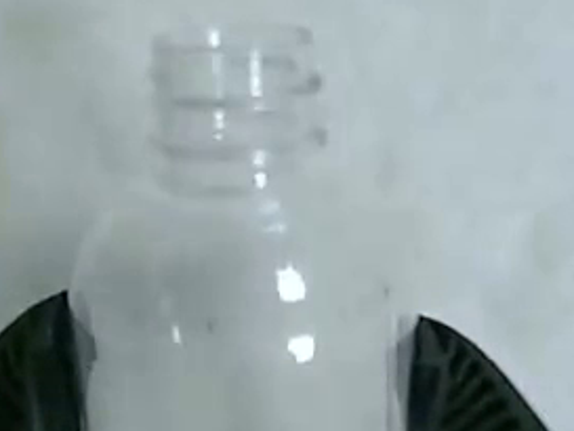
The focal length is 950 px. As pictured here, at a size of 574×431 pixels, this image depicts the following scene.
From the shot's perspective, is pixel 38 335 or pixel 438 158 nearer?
pixel 38 335

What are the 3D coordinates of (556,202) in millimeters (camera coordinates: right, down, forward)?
(47, -2, 166)

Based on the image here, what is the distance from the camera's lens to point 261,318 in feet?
0.47

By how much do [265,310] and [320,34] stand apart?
1.93 inches

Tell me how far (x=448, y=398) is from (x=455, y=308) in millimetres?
49

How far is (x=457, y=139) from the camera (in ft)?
0.54

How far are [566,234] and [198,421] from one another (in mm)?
72

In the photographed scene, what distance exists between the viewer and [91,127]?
0.515 feet

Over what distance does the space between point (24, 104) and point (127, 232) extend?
0.03 metres

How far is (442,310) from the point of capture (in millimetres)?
164

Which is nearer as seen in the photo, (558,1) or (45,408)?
(45,408)

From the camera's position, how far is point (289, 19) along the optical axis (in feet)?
0.53

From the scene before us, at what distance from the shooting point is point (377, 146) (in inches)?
6.40

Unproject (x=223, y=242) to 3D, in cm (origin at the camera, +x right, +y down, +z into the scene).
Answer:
(-1.0, 0.4, 14.8)

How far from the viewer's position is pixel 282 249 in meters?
0.15

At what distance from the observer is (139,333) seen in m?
0.14
